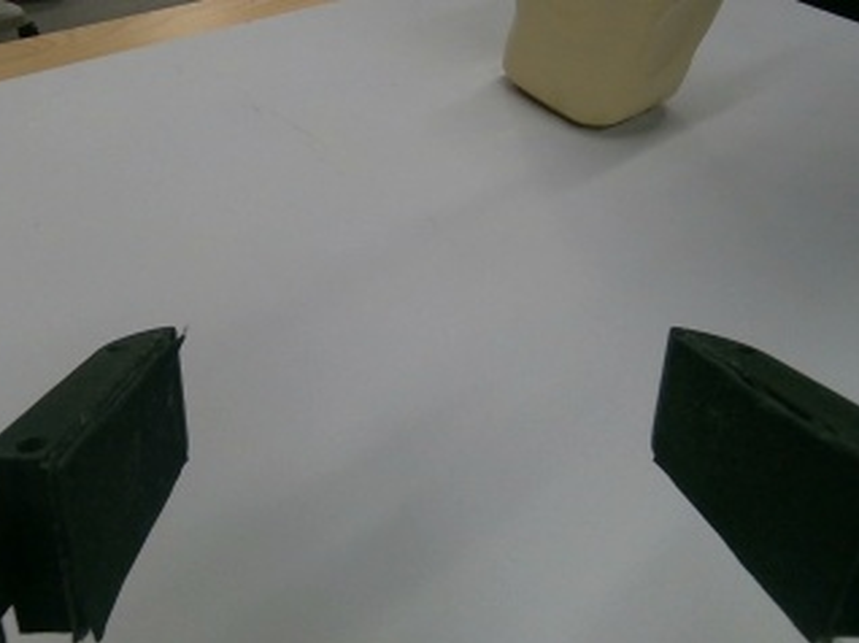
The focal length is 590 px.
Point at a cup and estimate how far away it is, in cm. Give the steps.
Pixel: (606, 52)
Edges: (503, 63), (690, 63)
Size in pixels = 690 - 503 = 187 px
Actual size ≈ 9.5 cm
Depth = focal length · actual size / size in pixels = 590 · 9.5 / 187 = 30.0 cm
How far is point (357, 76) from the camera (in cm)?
34.1
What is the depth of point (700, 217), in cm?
27.1
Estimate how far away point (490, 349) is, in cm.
21.3
